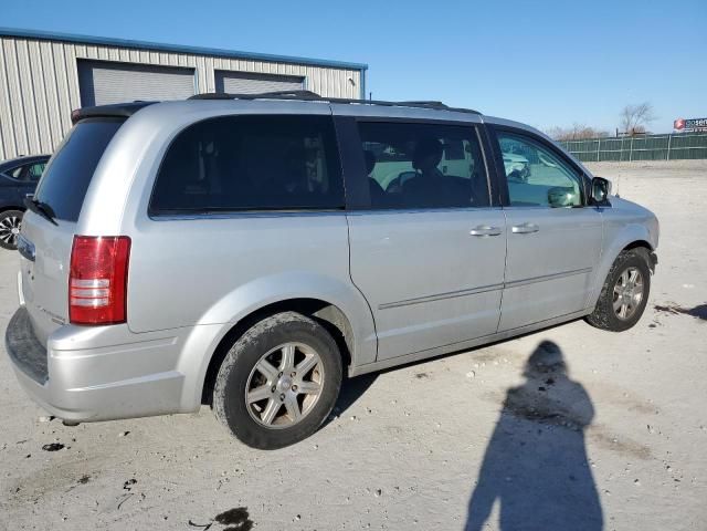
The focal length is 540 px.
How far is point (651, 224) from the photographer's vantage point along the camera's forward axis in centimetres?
506

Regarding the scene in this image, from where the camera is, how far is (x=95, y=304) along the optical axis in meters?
2.45

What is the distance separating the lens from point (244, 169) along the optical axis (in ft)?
9.42

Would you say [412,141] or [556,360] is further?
[556,360]

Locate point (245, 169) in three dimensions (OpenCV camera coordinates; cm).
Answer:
(-58, -51, 287)

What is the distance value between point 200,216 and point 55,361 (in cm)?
94

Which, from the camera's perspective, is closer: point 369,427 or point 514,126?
point 369,427

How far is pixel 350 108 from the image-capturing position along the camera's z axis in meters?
3.32

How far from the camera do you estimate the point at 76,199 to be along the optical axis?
8.78 feet

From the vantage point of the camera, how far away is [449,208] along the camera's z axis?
11.8 ft

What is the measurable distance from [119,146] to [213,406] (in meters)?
1.42

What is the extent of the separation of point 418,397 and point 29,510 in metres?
2.32

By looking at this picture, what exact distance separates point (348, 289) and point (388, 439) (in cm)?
93

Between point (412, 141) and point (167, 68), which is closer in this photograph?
point (412, 141)

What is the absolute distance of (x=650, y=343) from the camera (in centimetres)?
473

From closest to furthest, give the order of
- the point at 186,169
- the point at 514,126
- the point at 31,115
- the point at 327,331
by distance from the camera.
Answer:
1. the point at 186,169
2. the point at 327,331
3. the point at 514,126
4. the point at 31,115

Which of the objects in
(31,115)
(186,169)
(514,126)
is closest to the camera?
(186,169)

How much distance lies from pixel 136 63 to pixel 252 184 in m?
13.3

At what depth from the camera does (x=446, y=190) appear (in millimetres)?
3641

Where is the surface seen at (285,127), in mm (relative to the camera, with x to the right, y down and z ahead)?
(-383, -776, 3027)

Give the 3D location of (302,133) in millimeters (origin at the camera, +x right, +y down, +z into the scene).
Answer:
(-295, -758, 3082)

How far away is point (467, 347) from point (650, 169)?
31670 millimetres

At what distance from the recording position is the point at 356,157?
127 inches
